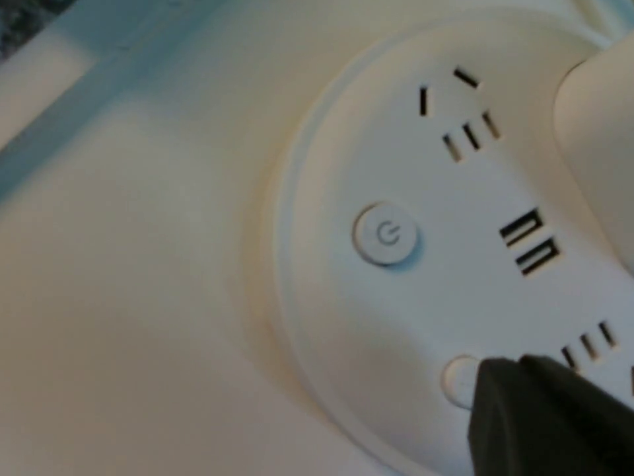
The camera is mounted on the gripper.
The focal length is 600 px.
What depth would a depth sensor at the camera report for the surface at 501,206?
0.147 meters.
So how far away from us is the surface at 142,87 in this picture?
0.161 meters.
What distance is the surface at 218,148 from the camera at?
0.164 meters.
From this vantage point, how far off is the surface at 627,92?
0.129 meters.
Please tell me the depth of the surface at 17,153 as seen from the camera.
0.152 meters.
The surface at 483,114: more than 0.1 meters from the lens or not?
Yes.
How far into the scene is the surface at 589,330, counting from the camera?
0.148 meters.
